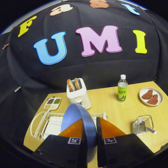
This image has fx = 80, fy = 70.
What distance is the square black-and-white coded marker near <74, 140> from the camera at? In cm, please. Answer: 6.0 centimetres
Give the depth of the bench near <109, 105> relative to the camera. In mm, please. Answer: 479 millimetres
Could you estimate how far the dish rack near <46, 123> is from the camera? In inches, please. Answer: 16.6 inches
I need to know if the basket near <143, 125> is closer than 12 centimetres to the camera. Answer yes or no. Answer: no
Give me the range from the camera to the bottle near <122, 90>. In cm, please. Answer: 40.7 centimetres
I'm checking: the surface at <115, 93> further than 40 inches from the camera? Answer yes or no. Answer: no
